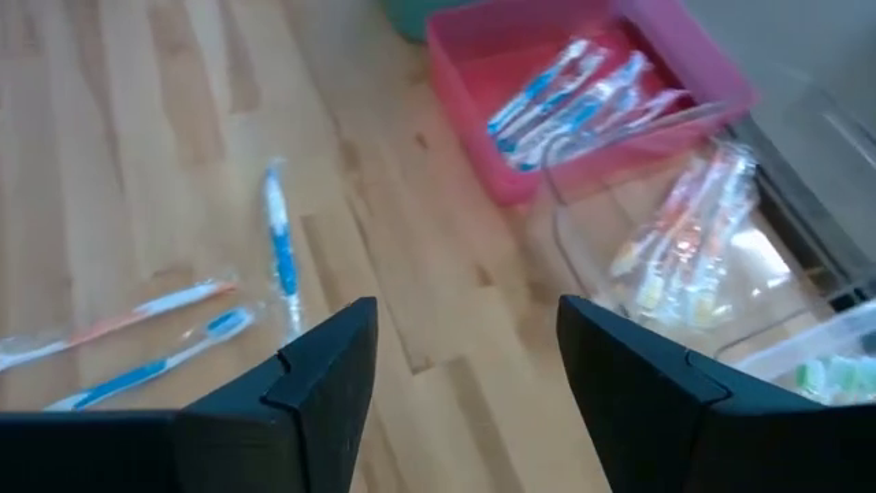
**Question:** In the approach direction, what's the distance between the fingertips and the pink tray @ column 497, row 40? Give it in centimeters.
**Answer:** 40.4 cm.

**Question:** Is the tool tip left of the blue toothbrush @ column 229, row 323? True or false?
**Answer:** false

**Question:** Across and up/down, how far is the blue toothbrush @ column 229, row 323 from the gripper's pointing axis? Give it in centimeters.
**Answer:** It's 16.3 cm to the left and 11.5 cm down in the gripper's frame.

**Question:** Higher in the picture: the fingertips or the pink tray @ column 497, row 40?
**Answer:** The pink tray @ column 497, row 40 is higher in the picture.

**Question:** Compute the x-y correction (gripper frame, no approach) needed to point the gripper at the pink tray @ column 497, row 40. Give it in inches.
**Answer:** To line the gripper up with the pink tray @ column 497, row 40 in its own frame, it should move 2.0 in to the right and 3.5 in up.

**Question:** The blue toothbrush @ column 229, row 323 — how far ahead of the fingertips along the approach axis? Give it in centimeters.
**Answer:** Approximately 18.9 cm.

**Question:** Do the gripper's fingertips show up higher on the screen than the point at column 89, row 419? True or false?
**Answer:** True.

